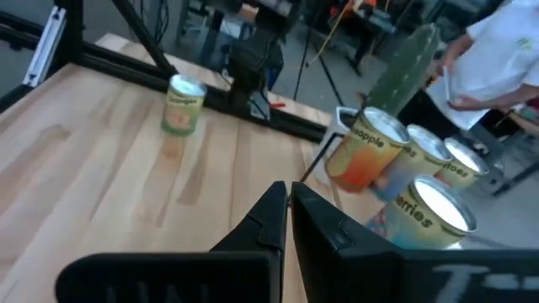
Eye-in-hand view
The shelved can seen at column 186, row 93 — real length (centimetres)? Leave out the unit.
11
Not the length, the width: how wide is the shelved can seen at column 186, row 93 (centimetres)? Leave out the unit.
6
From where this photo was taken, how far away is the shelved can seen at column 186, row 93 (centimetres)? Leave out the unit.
48
